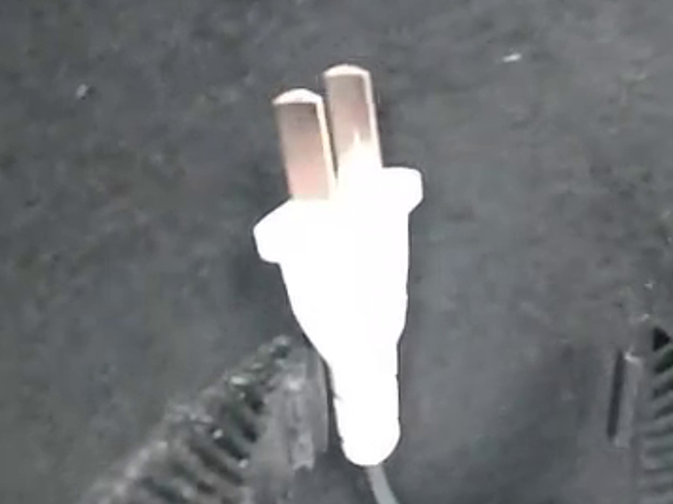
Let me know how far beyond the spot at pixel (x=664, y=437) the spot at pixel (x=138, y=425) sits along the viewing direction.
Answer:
Relative to the spot at pixel (x=664, y=437), the spot at pixel (x=138, y=425) is further back by 1.1 in.
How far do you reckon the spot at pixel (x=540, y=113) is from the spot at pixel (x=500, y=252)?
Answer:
Between the spot at pixel (x=540, y=113) and the spot at pixel (x=500, y=252), the distance is 0.8 in.
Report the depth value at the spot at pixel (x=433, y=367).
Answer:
The spot at pixel (x=433, y=367) is at a depth of 5.0 in.
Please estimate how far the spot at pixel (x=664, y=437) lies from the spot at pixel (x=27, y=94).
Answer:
Between the spot at pixel (x=664, y=437) and the spot at pixel (x=27, y=94), the distance is 3.5 in.
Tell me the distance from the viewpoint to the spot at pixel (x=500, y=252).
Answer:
From the viewpoint of this photo, the spot at pixel (x=500, y=252) is 4.9 in away.
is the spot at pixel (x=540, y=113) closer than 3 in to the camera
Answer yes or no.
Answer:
No.
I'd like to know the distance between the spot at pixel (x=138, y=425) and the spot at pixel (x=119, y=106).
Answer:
The spot at pixel (x=138, y=425) and the spot at pixel (x=119, y=106) are 1.8 in apart.
